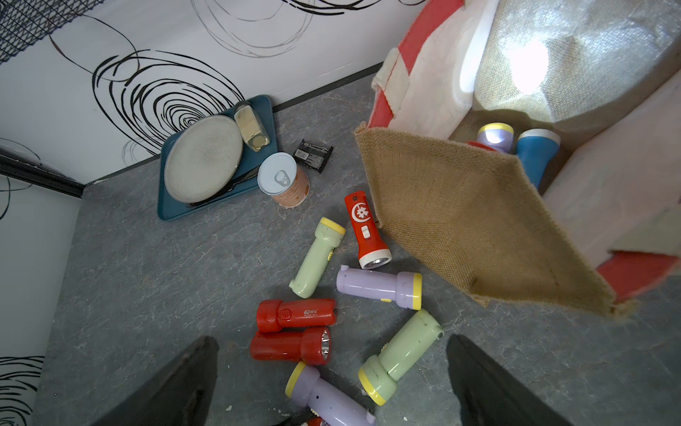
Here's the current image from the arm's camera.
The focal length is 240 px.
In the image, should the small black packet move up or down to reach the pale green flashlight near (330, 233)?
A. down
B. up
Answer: A.
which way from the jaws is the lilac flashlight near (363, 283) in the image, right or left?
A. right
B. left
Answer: A.
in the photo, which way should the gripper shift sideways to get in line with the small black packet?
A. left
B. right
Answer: A.
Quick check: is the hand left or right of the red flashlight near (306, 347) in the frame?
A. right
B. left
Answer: A.
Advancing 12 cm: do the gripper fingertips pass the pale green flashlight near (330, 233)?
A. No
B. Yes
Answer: A.
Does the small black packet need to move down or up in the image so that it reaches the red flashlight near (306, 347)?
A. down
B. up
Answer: A.
